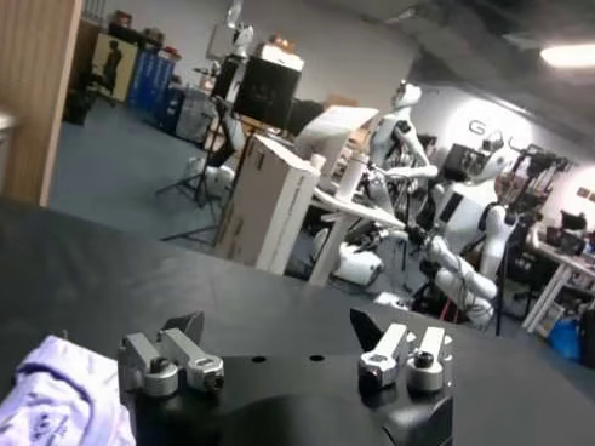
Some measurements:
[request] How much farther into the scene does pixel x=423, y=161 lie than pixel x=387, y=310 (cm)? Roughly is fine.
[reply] roughly 217 centimeters
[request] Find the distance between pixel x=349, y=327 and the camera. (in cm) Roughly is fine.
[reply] roughly 60 centimeters
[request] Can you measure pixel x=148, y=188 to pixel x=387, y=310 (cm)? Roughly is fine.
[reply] roughly 307 centimeters
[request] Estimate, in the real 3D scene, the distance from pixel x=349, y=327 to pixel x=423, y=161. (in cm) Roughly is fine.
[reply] roughly 249 centimeters
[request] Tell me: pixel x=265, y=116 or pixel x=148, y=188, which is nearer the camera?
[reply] pixel x=265, y=116
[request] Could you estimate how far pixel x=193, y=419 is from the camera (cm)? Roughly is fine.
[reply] roughly 13 centimeters
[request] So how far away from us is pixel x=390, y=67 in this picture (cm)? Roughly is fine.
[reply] roughly 661 centimeters
